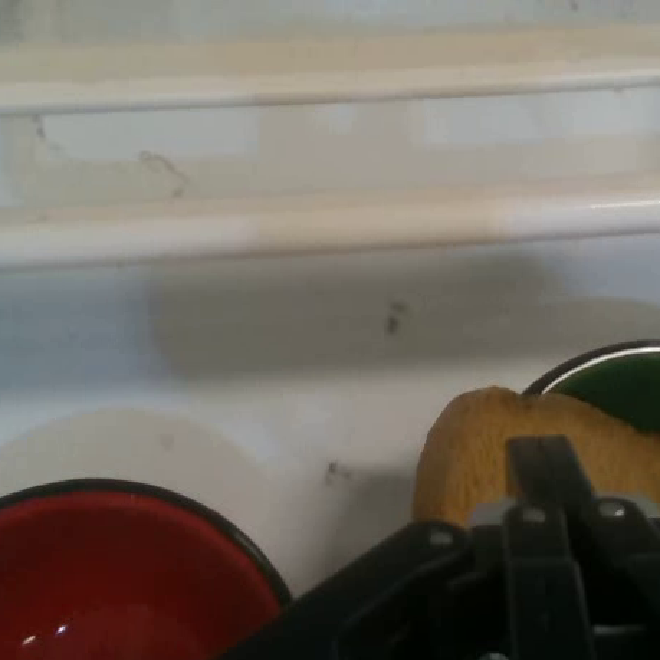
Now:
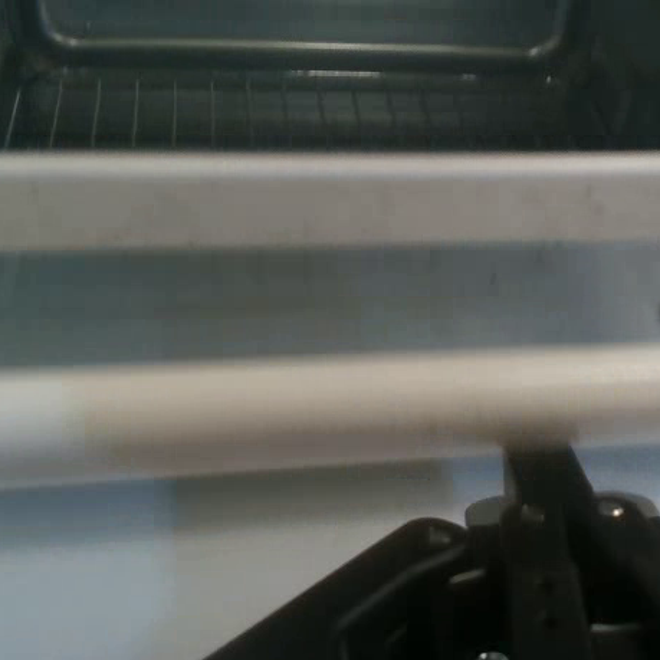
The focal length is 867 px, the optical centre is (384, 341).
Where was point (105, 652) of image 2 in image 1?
[181, 20]
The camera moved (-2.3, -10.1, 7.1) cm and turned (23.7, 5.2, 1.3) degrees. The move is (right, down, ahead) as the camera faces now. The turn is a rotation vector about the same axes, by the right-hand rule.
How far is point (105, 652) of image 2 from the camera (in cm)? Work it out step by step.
Same point in image 1: (181, 20)
Lens distortion: small
With the camera's turn undone = (181, 20) rotated by (-23.7, -5.2, -1.3) degrees = (107, 395)
Parallax in y = 395 - 652 = -257 px
Pixels from centre = 395 - 341 = 54 px
Depth = (focal length * move down - pixels from centre * move ahead) / parallax = (867 * (-10.1) - 54 * 7.1) / (-257) = (-8756.7 - 383.4) / (-257) = -9140.1 / (-257) = 35.6 cm
